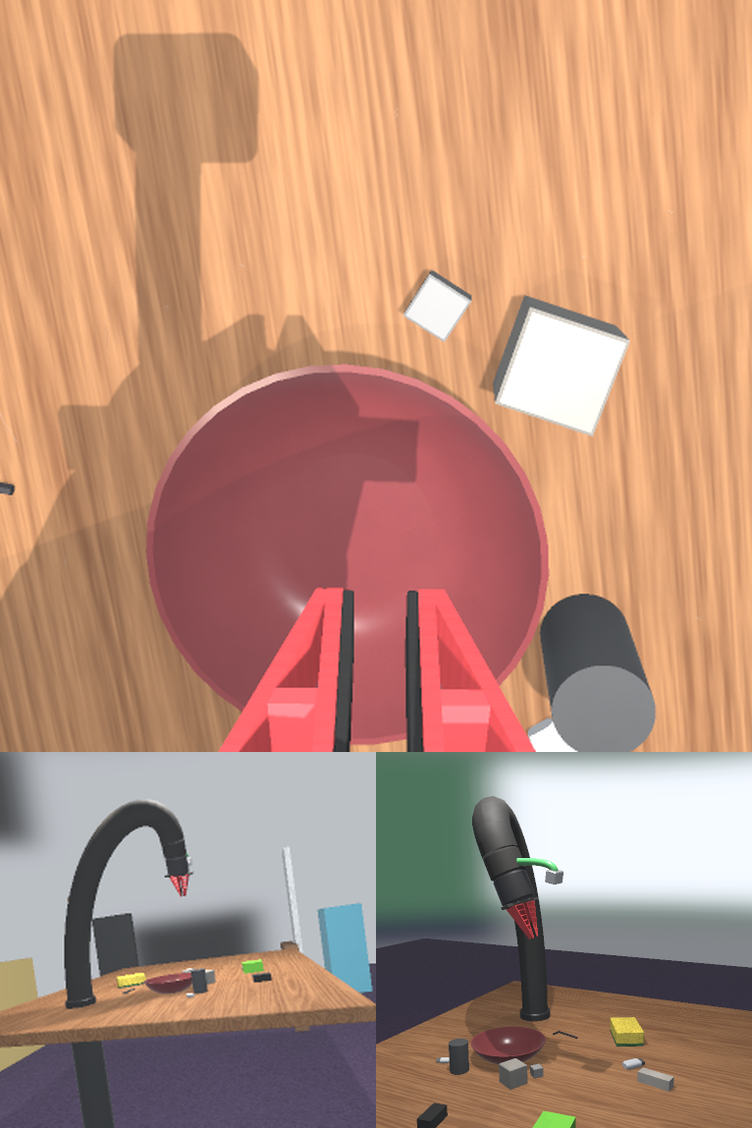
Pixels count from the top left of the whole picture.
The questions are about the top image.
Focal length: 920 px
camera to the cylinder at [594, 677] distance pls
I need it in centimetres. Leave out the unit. 36.3
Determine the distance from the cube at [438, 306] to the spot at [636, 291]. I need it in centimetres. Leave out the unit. 8.7
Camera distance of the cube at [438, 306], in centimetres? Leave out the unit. 38.2
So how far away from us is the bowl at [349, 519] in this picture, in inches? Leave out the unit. 16.7
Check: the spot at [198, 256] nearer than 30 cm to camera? No.
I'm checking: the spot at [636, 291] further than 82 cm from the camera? No.
